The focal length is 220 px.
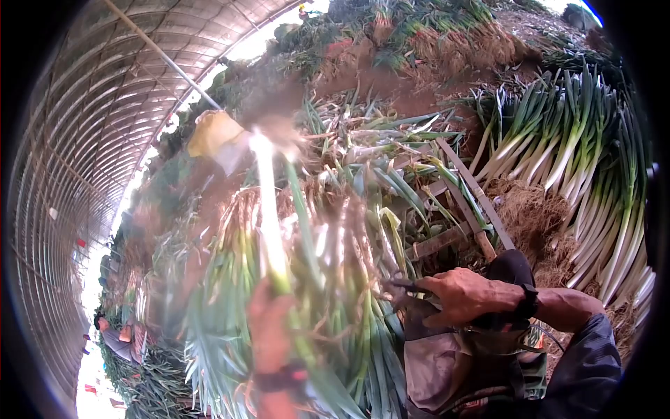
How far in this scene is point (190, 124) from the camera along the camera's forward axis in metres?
5.162

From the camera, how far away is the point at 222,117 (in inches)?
61.39

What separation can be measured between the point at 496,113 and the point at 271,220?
117.0 centimetres

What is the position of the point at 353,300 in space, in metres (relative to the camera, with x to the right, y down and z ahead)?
(0.046, 0.209, 0.516)

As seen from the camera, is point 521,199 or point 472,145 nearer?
point 521,199

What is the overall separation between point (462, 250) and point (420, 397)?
578 mm

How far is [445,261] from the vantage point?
75.1 cm

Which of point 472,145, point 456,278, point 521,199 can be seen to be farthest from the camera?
point 472,145

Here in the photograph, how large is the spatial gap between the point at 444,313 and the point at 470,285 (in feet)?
0.199

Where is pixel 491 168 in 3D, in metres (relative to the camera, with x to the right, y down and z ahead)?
(0.656, -0.208, 0.714)

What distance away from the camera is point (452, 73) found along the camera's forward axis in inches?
41.66

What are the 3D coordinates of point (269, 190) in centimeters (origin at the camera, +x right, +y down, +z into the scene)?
(-12.0, -5.1, 38.1)

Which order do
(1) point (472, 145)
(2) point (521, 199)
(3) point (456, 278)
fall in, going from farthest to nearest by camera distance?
1. (1) point (472, 145)
2. (2) point (521, 199)
3. (3) point (456, 278)

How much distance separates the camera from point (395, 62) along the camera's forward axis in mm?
1314

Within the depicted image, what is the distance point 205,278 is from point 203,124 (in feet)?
4.827

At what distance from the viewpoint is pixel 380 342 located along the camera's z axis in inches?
17.73

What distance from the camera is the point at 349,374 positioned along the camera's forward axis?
40.9 centimetres

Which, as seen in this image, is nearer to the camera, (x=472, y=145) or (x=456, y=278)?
(x=456, y=278)

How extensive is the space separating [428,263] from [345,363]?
510mm

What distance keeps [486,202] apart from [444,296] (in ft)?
1.338

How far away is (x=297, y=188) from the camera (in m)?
0.624

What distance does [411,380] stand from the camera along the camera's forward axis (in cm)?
34.3
